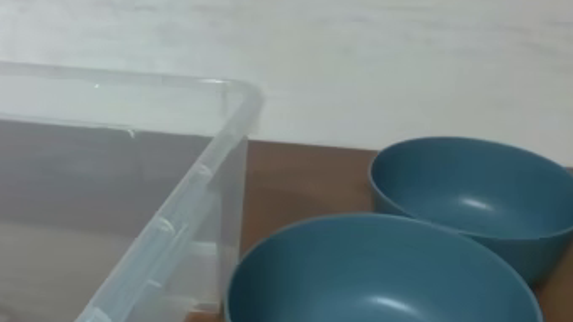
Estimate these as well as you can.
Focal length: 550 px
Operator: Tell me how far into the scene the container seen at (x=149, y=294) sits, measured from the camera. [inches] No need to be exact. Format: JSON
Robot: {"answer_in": 8}
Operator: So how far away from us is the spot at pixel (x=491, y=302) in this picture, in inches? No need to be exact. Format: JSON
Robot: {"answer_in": 12}
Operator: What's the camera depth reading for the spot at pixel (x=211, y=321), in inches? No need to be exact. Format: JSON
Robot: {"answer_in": 14}
